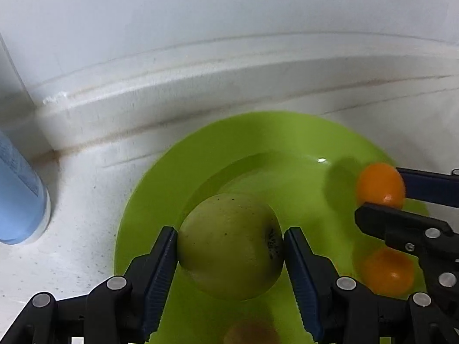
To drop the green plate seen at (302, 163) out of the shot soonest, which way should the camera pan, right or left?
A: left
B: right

A: left

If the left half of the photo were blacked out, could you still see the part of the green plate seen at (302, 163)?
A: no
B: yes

B: yes

